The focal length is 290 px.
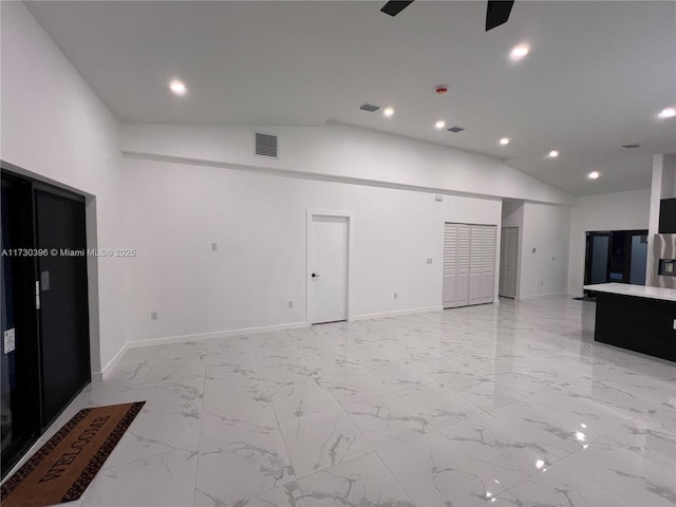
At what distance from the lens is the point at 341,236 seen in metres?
5.35

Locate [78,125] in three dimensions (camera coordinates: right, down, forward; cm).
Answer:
(-240, -119, 268)

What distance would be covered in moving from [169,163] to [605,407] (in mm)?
5771

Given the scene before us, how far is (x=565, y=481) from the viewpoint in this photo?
1.84 meters

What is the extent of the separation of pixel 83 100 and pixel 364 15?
2737 millimetres

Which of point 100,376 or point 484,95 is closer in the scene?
point 100,376

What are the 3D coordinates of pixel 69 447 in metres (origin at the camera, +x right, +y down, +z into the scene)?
(-1.98, 1.43, 2.13)

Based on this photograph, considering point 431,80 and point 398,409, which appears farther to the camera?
point 431,80

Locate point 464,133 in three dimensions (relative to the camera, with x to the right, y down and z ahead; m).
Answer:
(2.27, -2.15, 5.19)

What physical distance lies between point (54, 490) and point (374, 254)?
189 inches

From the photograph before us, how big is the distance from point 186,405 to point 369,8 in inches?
146

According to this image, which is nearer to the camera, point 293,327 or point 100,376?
point 100,376

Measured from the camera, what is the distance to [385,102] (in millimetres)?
4008

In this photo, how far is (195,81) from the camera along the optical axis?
302 cm

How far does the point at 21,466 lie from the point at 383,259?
5058 millimetres

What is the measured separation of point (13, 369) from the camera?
7.05 ft

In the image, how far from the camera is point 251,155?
4.43 meters

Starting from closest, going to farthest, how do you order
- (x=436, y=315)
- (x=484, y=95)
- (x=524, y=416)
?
(x=524, y=416)
(x=484, y=95)
(x=436, y=315)

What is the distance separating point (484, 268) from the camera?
7.16 metres

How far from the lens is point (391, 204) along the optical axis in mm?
5773

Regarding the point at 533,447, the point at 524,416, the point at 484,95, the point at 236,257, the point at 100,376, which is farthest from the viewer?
the point at 236,257

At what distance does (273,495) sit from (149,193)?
155 inches

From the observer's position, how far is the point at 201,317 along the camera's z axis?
4359mm
